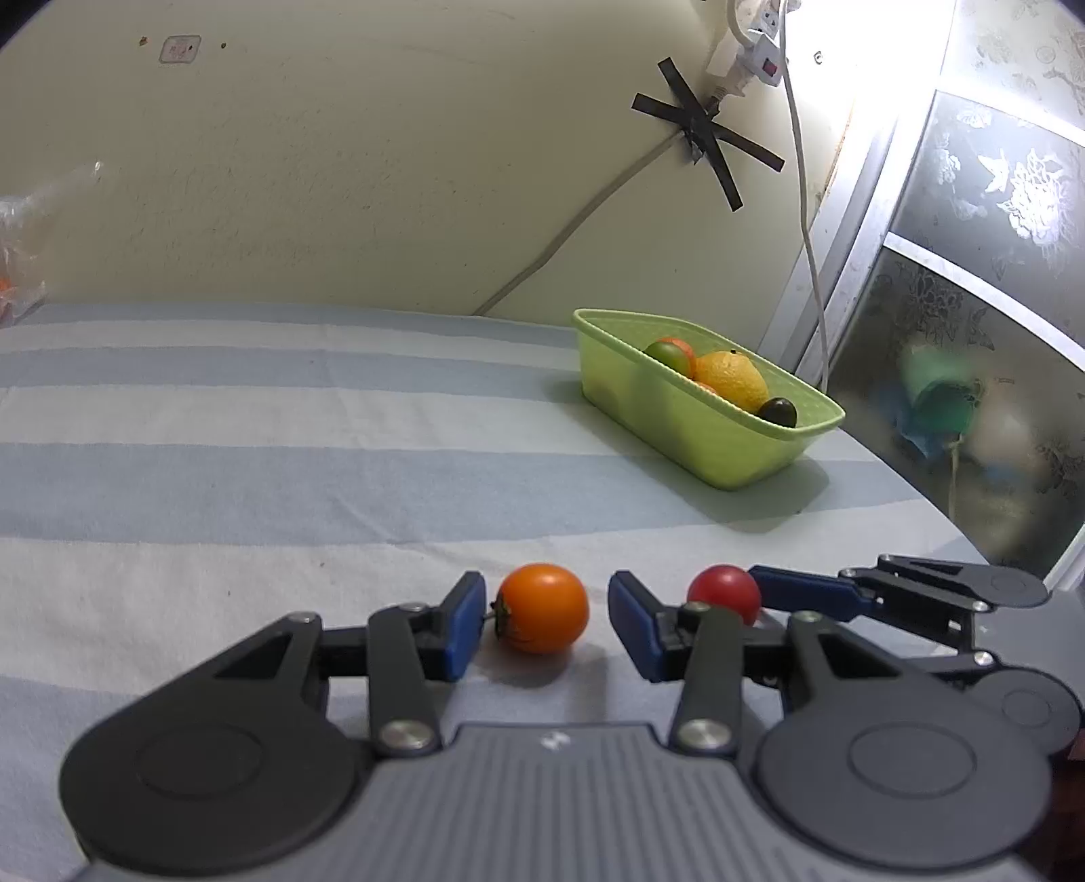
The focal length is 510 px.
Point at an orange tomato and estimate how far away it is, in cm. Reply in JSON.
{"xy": [540, 604], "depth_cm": 14.4}
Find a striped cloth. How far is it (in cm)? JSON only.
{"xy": [205, 473], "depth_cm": 17.0}
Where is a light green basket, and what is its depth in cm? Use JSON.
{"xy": [710, 436], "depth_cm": 26.4}
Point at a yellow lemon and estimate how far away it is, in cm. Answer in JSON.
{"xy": [732, 374], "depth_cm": 30.4}
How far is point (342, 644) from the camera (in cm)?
9.1
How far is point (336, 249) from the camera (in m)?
0.370
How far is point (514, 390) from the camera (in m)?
0.320
